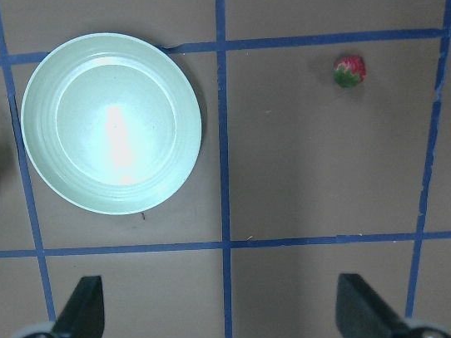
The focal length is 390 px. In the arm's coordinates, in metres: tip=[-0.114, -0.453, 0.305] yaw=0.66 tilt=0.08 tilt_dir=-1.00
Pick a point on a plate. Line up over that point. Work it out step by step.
Plate: at (111, 119)
Where the gripper would land: (208, 147)
Error right in the image ≈ -0.109 m
Error up in the image ≈ 0.035 m
Image right, in the arm's axes = (cos(yaw), sin(yaw)) = (cos(0.66), sin(0.66)) = (0.790, 0.613)
Image up, in the arm's axes = (-sin(yaw), cos(yaw)) = (-0.613, 0.790)
Move = error right * image right + error up * image up = -0.109 * (0.790, 0.613) + 0.035 * (-0.613, 0.790) = (-0.108, -0.039) m
Goal = tip + move = (-0.114, -0.453) + (-0.108, -0.039) = (-0.222, -0.492) m
Distance to move = sqrt((-0.108)^2 + (-0.039)^2) = 0.115 m
Lined up to begin with (within 0.02 m)? 0.115 >= 0.02, so no
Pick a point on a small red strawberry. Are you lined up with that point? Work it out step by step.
Small red strawberry: at (349, 69)
Where the gripper would land: (208, 147)
Error right in the image ≈ 0.144 m
Error up in the image ≈ 0.083 m
Image right, in the arm's axes = (cos(yaw), sin(yaw)) = (cos(0.66), sin(0.66)) = (0.790, 0.613)
Image up, in the arm's axes = (-sin(yaw), cos(yaw)) = (-0.613, 0.790)
Move = error right * image right + error up * image up = 0.144 * (0.790, 0.613) + 0.083 * (-0.613, 0.790) = (0.063, 0.154) m
Goal = tip + move = (-0.114, -0.453) + (0.063, 0.154) = (-0.051, -0.299) m
Distance to move = sqrt(0.063^2 + 0.154^2) = 0.166 m
Lined up (within 0.02 m)? 0.166 >= 0.02, so no
